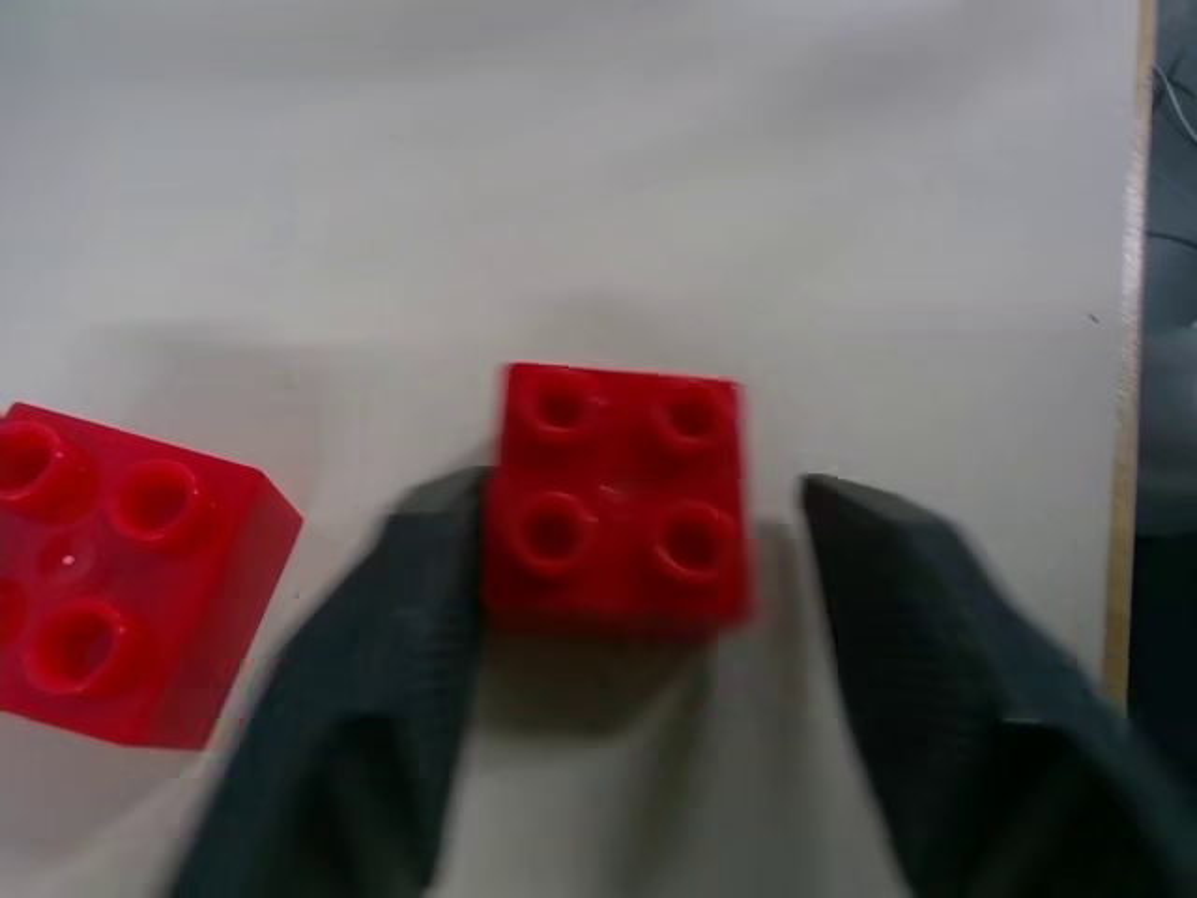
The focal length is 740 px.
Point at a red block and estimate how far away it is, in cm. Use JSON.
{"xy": [146, 547], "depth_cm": 8.3}
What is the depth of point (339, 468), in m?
0.107
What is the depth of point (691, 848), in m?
0.087
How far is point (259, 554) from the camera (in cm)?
9.3
